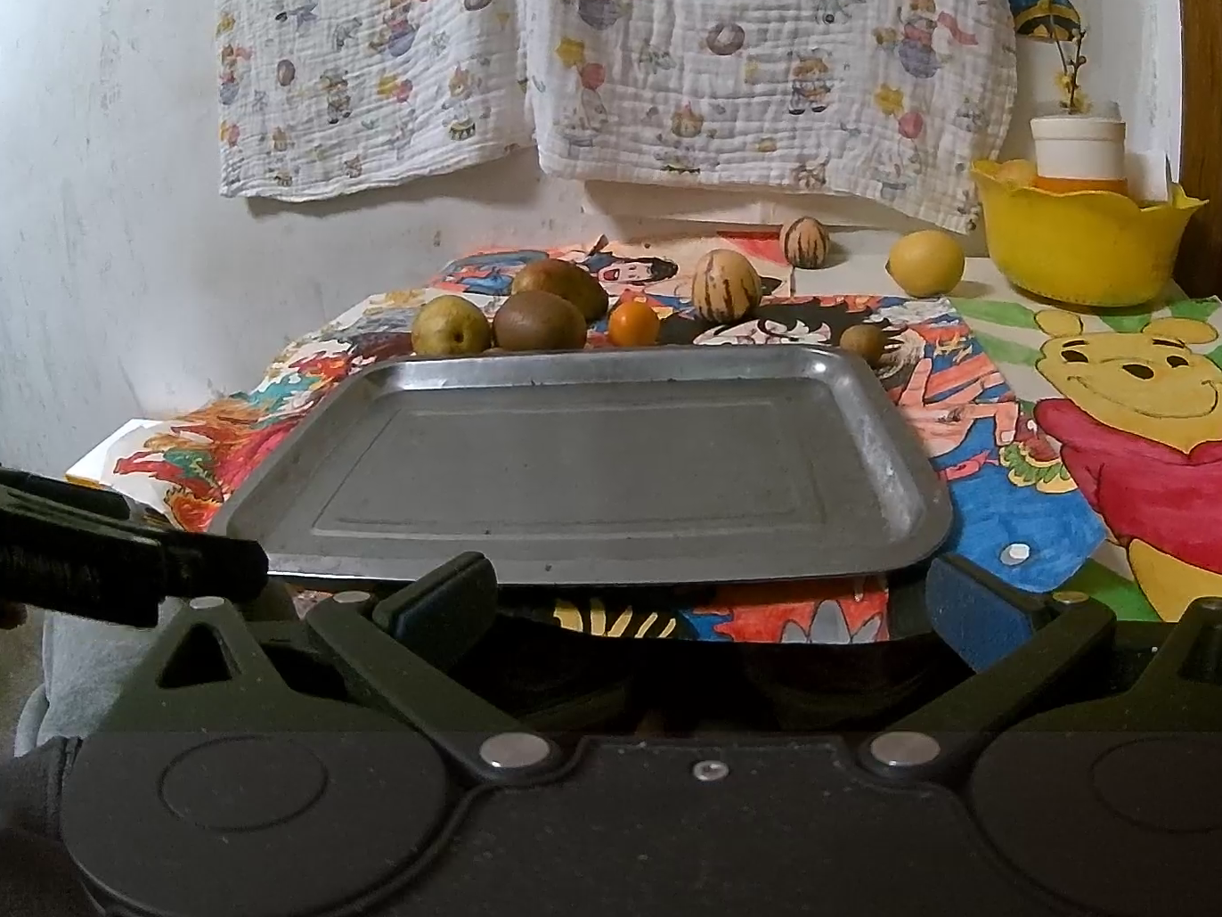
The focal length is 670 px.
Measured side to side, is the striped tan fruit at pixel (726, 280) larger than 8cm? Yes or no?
no
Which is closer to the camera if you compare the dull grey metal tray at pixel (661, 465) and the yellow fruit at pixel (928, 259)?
the dull grey metal tray
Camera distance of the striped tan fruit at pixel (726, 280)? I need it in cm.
about 47.1cm
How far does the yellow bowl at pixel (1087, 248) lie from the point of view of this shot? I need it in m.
about 0.441m
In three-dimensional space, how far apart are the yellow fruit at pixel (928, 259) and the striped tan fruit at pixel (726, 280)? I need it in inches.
about 6.7in
